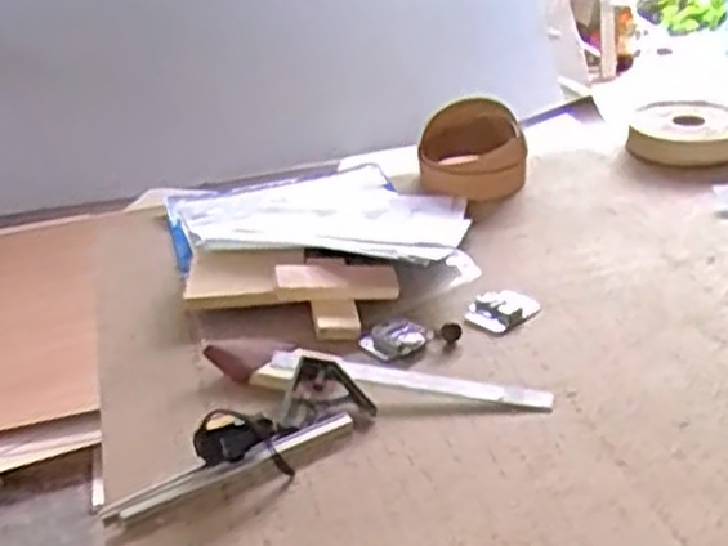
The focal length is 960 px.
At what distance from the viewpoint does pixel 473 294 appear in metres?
1.219

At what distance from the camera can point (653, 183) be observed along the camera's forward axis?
5.013 ft

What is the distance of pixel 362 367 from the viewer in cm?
107.3

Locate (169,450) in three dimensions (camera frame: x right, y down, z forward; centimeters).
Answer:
(-19.3, 17.6, 94.8)

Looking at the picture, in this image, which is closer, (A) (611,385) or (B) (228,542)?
(B) (228,542)

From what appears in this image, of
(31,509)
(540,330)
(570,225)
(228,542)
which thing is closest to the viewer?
(228,542)

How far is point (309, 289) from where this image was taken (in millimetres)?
1204

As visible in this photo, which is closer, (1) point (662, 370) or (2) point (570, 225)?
(1) point (662, 370)

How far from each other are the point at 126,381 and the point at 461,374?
1.246 feet

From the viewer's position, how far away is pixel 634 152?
1613mm

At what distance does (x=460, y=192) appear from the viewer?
153.6cm

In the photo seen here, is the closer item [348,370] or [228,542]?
[228,542]

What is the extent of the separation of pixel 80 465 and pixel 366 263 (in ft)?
4.353

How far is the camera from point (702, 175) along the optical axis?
5.000 ft

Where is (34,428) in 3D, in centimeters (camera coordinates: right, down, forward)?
(-80.4, 37.9, 231.3)

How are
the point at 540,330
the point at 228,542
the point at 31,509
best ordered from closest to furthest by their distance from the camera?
the point at 228,542 → the point at 540,330 → the point at 31,509

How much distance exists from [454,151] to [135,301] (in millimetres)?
672

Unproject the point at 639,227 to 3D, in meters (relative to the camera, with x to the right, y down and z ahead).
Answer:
(0.393, -0.065, 1.385)

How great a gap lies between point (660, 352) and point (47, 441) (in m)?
1.638

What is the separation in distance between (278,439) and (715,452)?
1.393ft

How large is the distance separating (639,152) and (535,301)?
1.689 feet

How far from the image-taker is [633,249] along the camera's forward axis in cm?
133.2

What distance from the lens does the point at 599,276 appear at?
1271 mm
